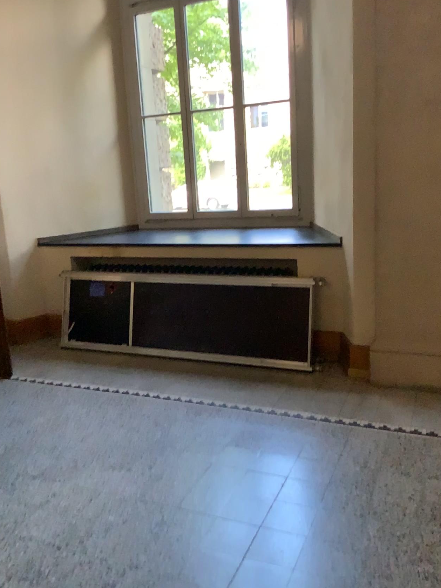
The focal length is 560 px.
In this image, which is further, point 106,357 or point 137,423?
point 106,357

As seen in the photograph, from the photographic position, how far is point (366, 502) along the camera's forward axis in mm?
2499

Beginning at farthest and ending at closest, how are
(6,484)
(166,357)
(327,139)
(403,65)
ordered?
(166,357)
(327,139)
(403,65)
(6,484)

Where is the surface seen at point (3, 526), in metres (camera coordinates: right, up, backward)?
(-0.95, -1.02, -2.46)

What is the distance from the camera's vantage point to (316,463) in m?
2.85

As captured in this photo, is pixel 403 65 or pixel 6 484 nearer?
pixel 6 484

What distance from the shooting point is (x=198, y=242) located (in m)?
4.60

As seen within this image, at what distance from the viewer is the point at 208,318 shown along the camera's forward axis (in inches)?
173

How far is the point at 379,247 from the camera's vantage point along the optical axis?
3.61 meters

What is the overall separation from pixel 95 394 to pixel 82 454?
87 centimetres

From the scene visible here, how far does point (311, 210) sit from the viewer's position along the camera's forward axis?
4.37m

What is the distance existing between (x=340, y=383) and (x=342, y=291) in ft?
2.24

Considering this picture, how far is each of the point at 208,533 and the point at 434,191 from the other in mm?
2297

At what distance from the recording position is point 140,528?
240 centimetres

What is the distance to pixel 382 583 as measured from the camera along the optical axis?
80.2 inches

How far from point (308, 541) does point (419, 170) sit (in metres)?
2.20

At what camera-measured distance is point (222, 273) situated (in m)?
4.54

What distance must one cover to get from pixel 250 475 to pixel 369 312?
1.50 meters

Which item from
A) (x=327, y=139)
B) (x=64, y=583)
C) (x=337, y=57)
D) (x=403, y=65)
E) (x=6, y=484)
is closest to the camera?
(x=64, y=583)

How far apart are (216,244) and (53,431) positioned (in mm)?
1940

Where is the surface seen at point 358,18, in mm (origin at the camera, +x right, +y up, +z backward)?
(832, 1658, -3306)

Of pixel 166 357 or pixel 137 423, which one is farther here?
pixel 166 357

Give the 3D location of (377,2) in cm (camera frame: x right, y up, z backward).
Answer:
(92, 171, -322)
